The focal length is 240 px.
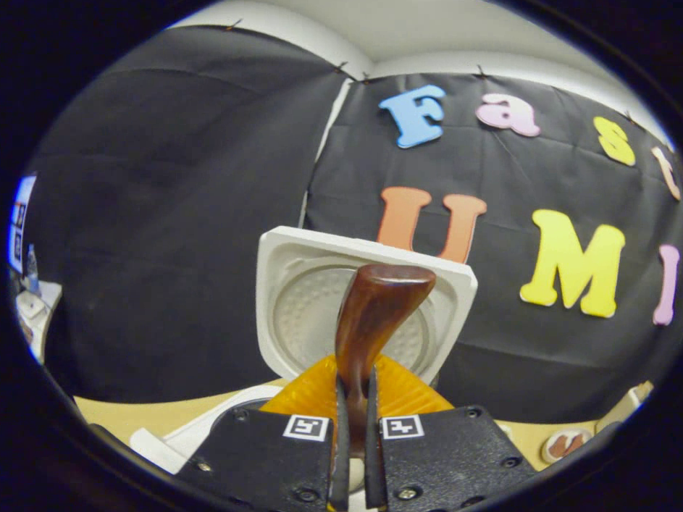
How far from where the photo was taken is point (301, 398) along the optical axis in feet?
0.28

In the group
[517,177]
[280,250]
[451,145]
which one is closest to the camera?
[280,250]

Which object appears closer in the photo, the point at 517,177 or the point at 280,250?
the point at 280,250

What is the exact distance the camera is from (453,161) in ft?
1.94

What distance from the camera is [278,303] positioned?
0.760 feet

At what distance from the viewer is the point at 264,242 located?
0.712 feet

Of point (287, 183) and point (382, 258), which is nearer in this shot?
point (382, 258)

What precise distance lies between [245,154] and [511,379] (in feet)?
4.17

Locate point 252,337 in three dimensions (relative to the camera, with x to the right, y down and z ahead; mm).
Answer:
(-374, 381, 857)

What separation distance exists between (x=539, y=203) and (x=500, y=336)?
446 mm

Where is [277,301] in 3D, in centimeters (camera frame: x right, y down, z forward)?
(-6.8, 5.3, 23.0)

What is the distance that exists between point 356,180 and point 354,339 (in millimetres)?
692

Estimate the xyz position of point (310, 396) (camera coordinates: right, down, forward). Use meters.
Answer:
(-0.015, 0.074, 0.088)

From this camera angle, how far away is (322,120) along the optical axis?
0.81 metres

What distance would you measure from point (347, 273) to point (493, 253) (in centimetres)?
51.2

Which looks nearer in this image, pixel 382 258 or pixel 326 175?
pixel 382 258

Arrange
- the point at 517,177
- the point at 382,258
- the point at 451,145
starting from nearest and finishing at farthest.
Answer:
the point at 382,258, the point at 517,177, the point at 451,145

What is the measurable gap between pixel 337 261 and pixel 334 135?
780mm

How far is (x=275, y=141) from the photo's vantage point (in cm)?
77.4

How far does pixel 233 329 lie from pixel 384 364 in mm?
883

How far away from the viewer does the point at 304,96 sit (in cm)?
75.6

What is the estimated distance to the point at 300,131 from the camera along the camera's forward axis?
773 millimetres

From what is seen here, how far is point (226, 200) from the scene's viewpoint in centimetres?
77.8
